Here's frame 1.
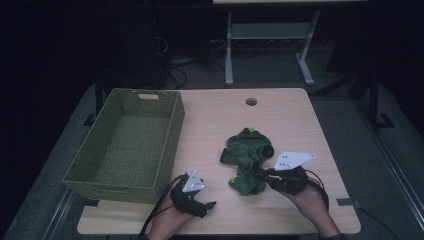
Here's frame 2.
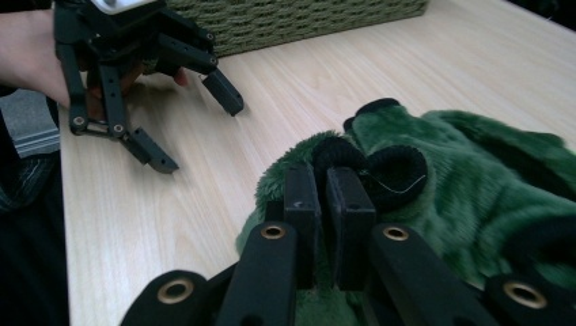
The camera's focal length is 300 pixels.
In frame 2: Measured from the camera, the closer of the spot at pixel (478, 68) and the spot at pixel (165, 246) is the spot at pixel (165, 246).
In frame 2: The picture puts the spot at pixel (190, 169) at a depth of 24 cm.
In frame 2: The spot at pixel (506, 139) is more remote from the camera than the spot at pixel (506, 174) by 4 cm.
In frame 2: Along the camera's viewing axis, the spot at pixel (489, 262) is 16 cm out.
